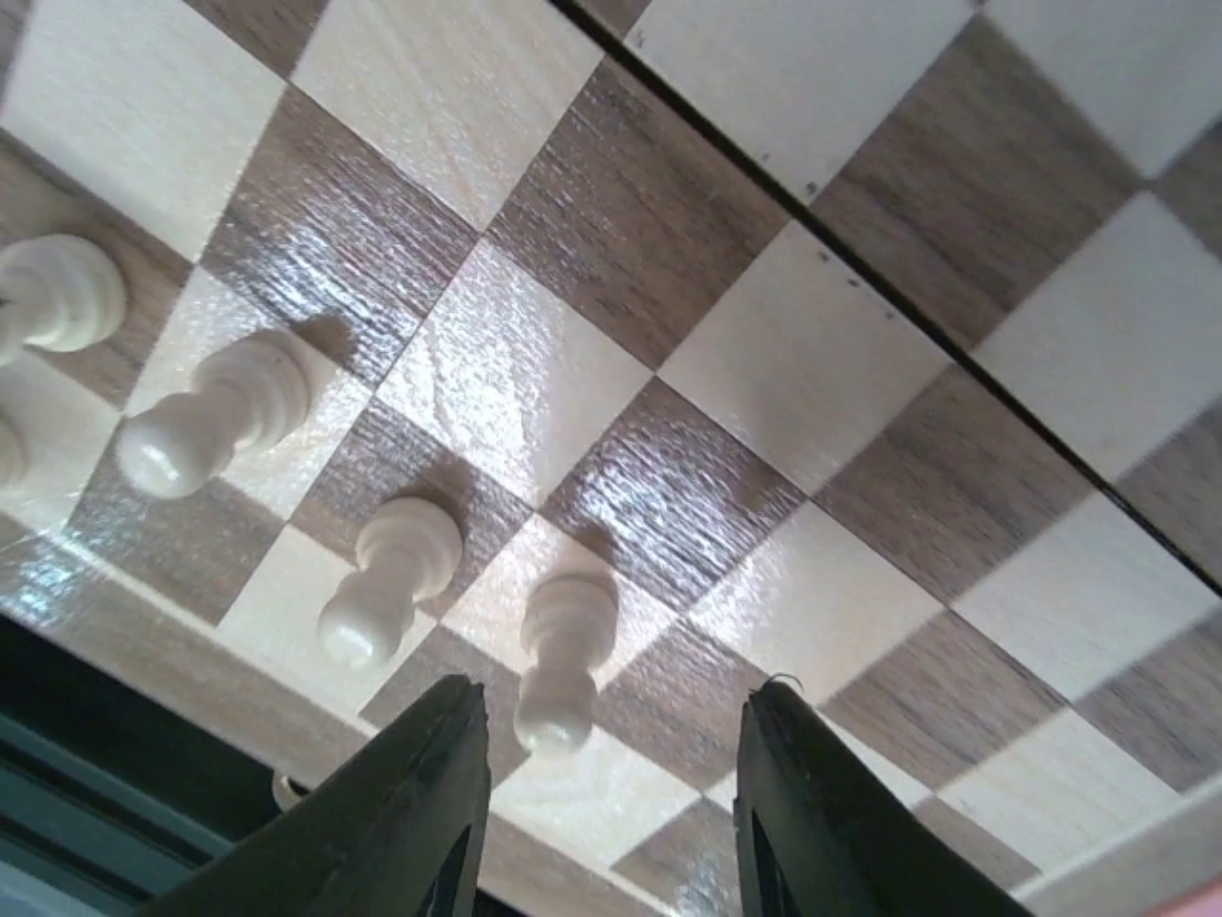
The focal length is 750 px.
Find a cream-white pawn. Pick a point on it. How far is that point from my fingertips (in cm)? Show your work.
Where the fingertips would meet: pixel (620, 722), depth ≈ 9.5 cm
Cream-white pawn: pixel (409, 549), depth ≈ 11.3 cm
Forward = object depth − fingertip depth = 11.3 − 9.5 = 1.8 cm
Right of the fingertips ≈ -3.2 cm
Down from the fingertips ≈ -2.0 cm
Total distance = √(forward² + right² + down²) = √(1.8² + (-3.2)² + (-2.0)²) = 4.2 cm
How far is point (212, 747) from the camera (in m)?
0.211
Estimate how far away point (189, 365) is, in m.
0.114
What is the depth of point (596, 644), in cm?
11.8
